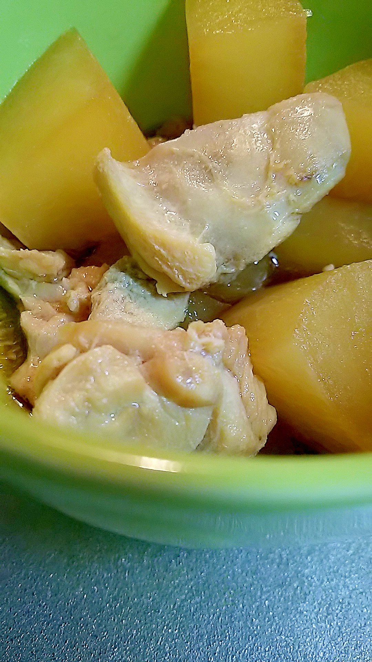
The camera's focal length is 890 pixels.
Input: What's farther from the viewpoint: the chunk of white meat at column 225, row 190 or the point at column 214, row 483?
Output: chunk of white meat at column 225, row 190
Input: Please give distance of the chunk of white meat at column 225, row 190 from the point at column 18, row 259. (in inches)
Output: 1.6
Input: Checking: how far is the point at column 18, row 259 from my camera right now? (in inches)
Output: 6.7
Input: So is the point at column 8, row 293 further from the camera than 20 in, would you say? True or false?
Output: false
Input: Find the distance between the point at column 245, row 283 and the camera. (in inches)
Output: 7.3
Input: distance from the point at column 214, row 483 to the point at column 245, row 283? (in inches)
Output: 3.0
